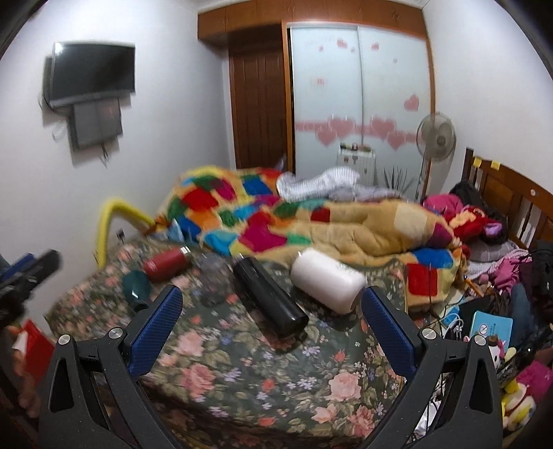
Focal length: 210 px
farther of the point at x=242, y=126 and the point at x=317, y=174 - The point at x=242, y=126.
3D dist the point at x=317, y=174 to the point at x=312, y=219 - 1460 millimeters.
nearer of the point at x=363, y=58 and the point at x=312, y=219 - The point at x=312, y=219.
